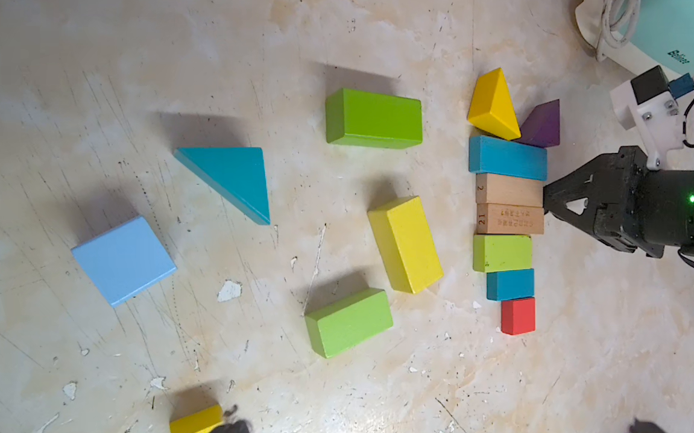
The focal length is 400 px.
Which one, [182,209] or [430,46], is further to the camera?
[430,46]

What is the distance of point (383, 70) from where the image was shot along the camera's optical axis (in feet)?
1.005

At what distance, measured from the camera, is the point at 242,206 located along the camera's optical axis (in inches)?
9.42

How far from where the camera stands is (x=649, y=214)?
0.897 feet

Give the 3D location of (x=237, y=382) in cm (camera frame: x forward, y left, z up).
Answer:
(25.8, 6.2, -9.3)

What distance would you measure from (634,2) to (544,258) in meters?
0.240

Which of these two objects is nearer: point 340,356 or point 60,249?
point 60,249

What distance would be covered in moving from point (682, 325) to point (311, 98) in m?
0.603

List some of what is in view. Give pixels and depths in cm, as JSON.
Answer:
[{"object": "teal wedge", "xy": [234, 180], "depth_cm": 23.2}]

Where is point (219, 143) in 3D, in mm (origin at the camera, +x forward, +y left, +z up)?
(258, 71, 40)

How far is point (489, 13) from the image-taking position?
35.5 centimetres

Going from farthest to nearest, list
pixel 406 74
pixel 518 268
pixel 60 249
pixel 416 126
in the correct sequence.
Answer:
pixel 518 268 > pixel 406 74 > pixel 416 126 > pixel 60 249

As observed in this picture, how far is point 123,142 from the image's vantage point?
9.43 inches

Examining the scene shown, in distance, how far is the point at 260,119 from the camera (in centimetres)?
26.8

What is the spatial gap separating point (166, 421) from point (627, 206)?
1.079 ft

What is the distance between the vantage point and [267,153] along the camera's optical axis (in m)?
0.269

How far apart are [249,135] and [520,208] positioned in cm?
23.2

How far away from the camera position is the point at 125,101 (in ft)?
0.790
